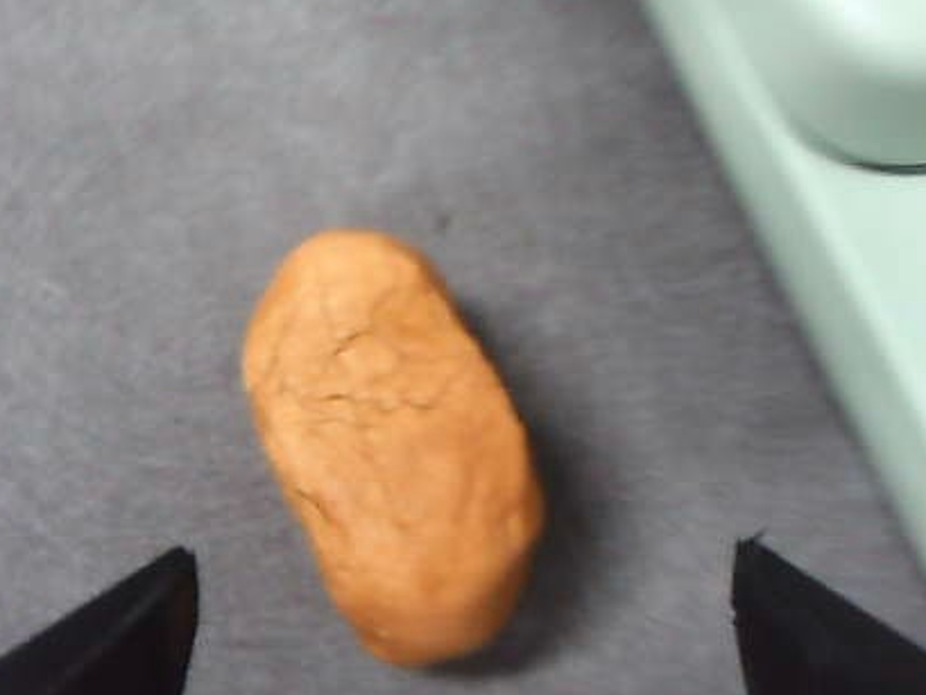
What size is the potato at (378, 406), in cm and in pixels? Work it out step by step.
True size: about 9.0 cm
Endpoints: (303, 243), (487, 642)
Size in the image = sqrt((487 - 303)^2 + (642 - 243)^2) = 439 px
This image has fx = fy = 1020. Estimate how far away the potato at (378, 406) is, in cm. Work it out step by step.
Depth = focal length * true size / size in the image = 1020 * 9.0 / 439 = 20.9 cm
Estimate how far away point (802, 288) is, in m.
0.217
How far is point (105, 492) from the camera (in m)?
0.237
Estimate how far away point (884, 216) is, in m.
0.203
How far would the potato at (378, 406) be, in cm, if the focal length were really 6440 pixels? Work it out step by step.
Depth = focal length * true size / size in the image = 6440 * 9.0 / 439 = 132.0 cm
